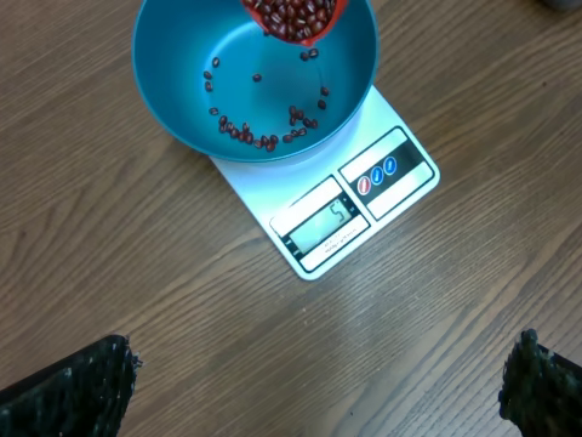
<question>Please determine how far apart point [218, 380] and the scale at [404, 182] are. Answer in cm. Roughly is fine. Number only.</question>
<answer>23</answer>
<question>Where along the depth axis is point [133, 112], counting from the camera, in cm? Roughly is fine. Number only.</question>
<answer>38</answer>
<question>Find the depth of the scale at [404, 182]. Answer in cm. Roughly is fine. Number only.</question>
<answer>34</answer>
